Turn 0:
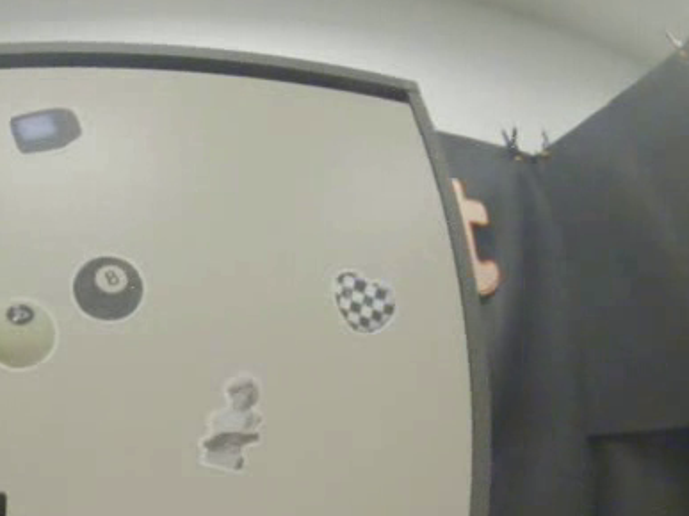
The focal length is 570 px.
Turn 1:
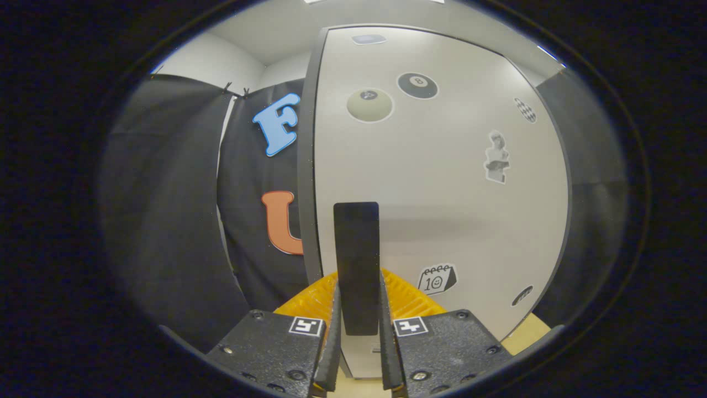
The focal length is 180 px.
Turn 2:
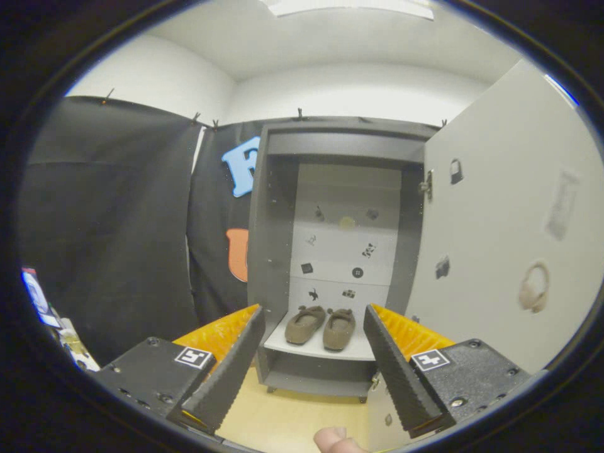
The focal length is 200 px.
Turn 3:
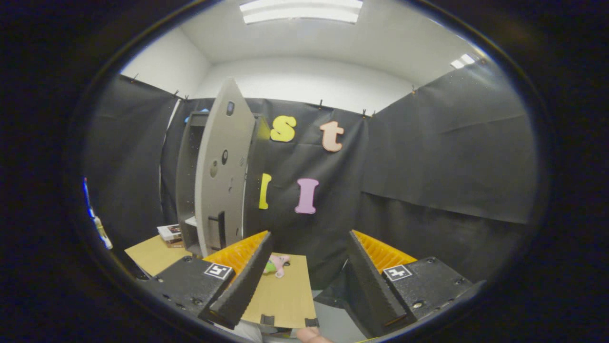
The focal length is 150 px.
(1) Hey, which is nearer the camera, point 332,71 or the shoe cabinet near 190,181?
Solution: The shoe cabinet near 190,181.
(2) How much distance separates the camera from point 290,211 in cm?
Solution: Approximately 114 centimetres.
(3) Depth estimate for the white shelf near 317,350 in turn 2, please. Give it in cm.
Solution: About 45 centimetres from the camera.
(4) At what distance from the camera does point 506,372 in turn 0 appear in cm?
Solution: 117 centimetres.
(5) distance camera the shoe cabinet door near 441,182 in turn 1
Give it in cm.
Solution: 16 centimetres from the camera.
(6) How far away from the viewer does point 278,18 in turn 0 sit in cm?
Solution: 159 centimetres, roughly.
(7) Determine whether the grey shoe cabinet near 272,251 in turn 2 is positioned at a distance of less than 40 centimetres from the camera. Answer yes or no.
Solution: no
